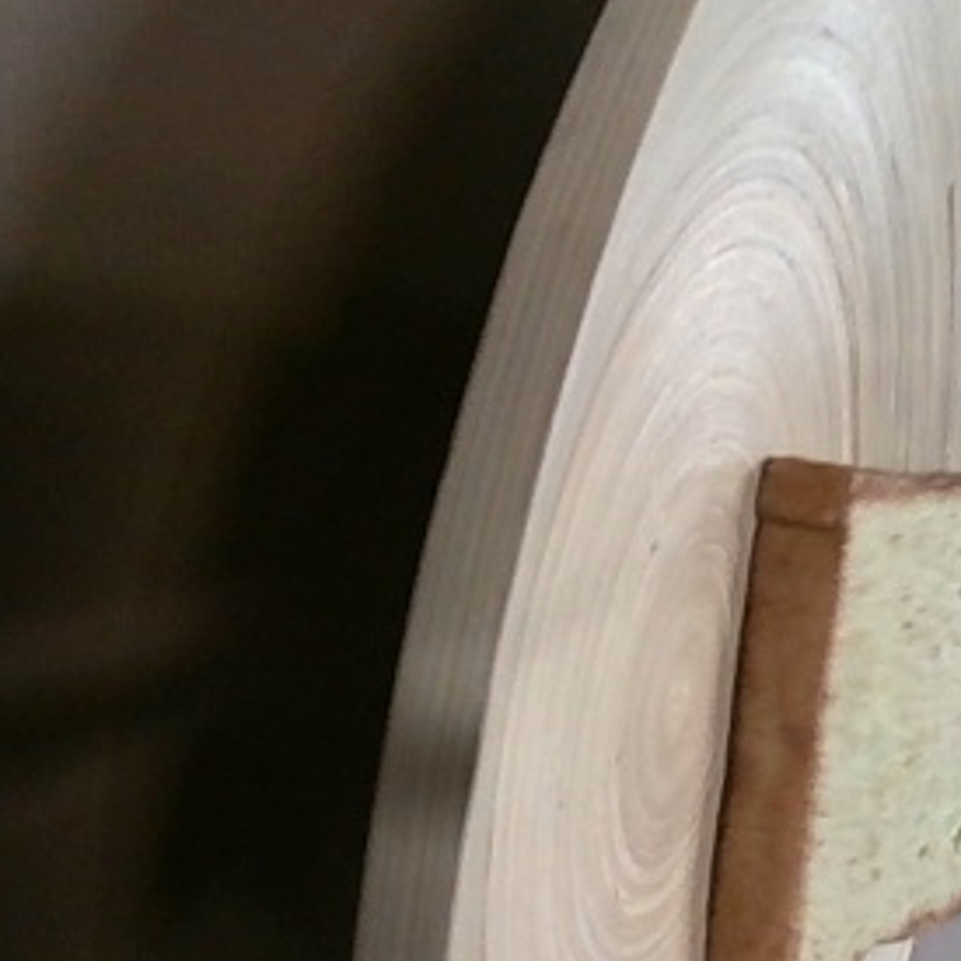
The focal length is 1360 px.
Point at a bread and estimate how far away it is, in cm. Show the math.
Position in the image: (892, 732)
Edges: (871, 951), (928, 472)
Apparent size = sqrt((928 - 871)^2 + (951 - 472)^2) = 482 px
Physical size: about 10.6 cm
Distance from the camera = focal length * physical size / apparent size = 1360 * 10.6 / 482 = 29.9 cm
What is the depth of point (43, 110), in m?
0.11
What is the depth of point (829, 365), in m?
0.28
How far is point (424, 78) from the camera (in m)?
0.16
